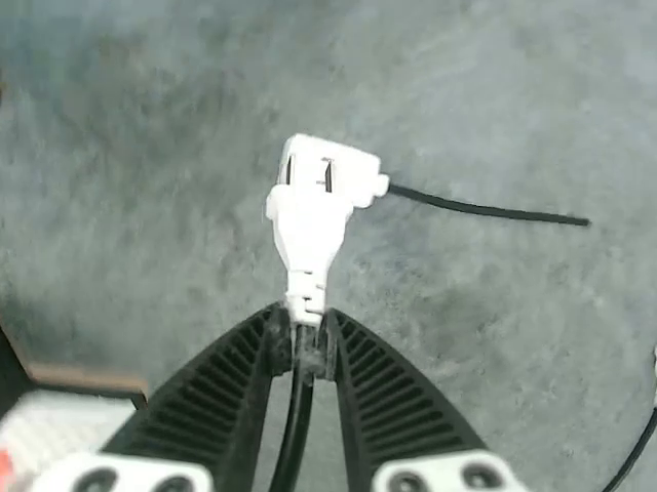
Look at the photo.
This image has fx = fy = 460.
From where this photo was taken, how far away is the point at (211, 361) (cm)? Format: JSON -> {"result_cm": 10}
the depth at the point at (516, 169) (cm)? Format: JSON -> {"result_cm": 27}
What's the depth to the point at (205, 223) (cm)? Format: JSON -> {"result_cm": 25}
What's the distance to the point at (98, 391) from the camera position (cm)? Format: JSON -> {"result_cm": 26}
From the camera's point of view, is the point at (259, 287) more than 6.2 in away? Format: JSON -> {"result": true}
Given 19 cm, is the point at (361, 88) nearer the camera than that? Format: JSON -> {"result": false}
